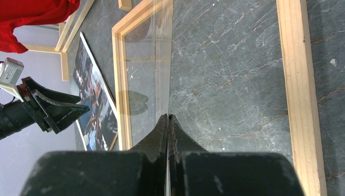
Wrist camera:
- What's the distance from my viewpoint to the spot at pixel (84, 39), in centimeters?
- I'd say 58.6 centimeters.
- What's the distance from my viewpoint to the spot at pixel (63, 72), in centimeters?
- I'd say 78.8 centimeters.
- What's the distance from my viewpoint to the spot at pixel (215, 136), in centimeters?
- I'd say 22.7 centimeters.
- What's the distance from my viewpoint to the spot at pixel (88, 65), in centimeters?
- I'd say 56.5 centimeters.
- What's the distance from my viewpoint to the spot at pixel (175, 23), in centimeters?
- I'd say 27.1 centimeters.
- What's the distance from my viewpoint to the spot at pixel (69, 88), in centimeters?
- I'd say 75.7 centimeters.
